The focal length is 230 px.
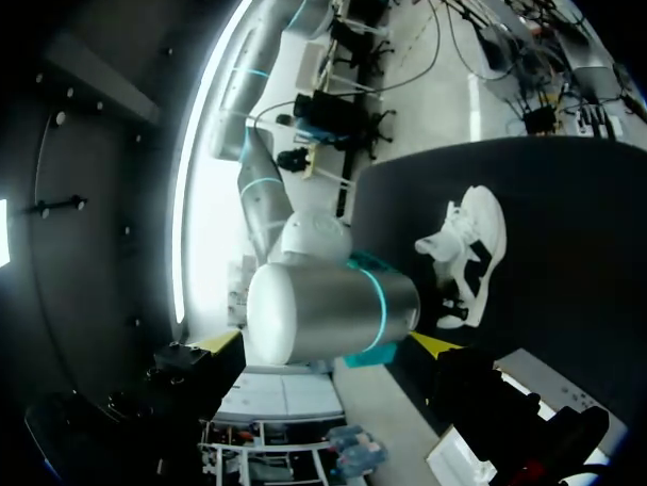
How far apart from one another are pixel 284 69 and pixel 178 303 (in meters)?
4.076

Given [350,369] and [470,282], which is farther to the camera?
[350,369]

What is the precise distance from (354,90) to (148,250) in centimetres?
394.8

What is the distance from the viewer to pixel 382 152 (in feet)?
7.936

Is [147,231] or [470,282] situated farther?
[147,231]

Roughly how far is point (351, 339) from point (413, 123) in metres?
2.240

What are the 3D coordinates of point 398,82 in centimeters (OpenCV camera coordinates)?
(88.3, -193.4, 208.3)

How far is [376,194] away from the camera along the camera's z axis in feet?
2.945

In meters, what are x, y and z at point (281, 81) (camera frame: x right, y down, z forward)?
(-0.687, -2.621, 2.914)

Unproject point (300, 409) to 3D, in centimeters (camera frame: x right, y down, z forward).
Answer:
(-32.2, 225.0, 242.5)

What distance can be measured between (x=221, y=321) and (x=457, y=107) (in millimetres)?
4255

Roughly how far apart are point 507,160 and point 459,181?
0.150 m

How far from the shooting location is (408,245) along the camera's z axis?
654mm

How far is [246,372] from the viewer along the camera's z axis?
9.795 ft

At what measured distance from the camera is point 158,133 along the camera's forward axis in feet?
7.537

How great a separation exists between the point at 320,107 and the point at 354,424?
12.030ft

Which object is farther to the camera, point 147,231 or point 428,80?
point 147,231

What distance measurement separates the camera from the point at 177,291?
108.49 inches

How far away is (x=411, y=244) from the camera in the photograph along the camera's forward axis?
0.638 meters

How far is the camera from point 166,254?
99.73 inches

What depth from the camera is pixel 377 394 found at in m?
1.900

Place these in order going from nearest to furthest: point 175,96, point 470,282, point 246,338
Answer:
point 470,282
point 175,96
point 246,338

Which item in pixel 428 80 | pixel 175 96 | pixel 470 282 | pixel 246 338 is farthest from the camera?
pixel 246 338
